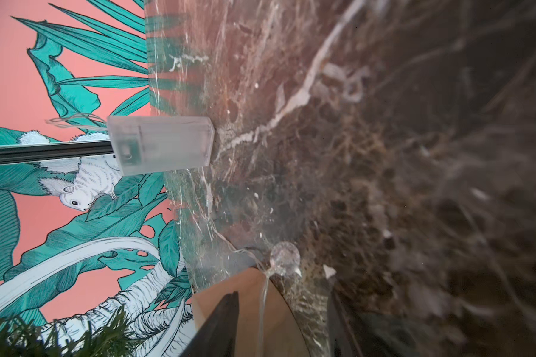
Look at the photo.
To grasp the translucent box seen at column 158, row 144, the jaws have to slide left.
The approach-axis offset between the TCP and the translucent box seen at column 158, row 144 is 10 cm.
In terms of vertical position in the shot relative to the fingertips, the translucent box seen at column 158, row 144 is further up.
